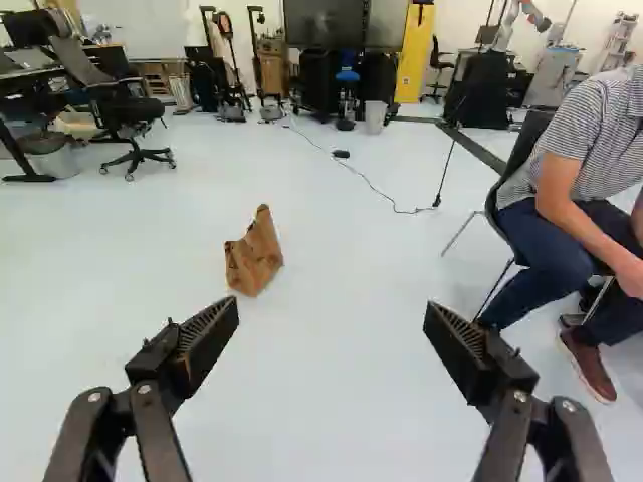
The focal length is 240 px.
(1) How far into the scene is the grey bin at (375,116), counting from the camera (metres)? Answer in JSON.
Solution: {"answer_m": 3.431}
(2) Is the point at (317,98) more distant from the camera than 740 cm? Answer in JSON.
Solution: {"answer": false}
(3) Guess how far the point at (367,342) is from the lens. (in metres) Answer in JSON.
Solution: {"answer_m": 1.087}
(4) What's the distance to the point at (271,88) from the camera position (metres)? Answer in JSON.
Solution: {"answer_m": 4.944}
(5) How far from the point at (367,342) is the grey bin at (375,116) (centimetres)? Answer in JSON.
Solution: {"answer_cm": 336.4}
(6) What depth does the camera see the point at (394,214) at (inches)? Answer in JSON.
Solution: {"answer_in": 76.0}
